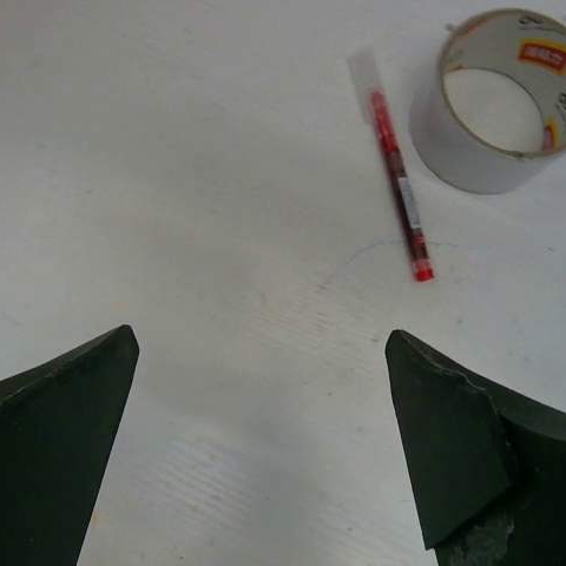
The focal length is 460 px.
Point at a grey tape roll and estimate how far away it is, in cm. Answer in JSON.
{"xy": [524, 46], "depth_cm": 25.0}
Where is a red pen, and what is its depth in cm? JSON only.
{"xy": [364, 70], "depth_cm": 27.5}
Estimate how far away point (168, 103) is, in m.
0.271
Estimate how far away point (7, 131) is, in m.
0.267
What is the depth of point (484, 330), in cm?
25.2
